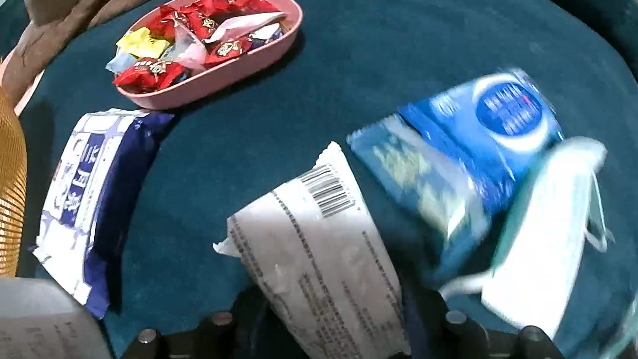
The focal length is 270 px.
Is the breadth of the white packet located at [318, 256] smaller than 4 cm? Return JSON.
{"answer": false}
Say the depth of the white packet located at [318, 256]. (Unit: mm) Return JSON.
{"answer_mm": 101}
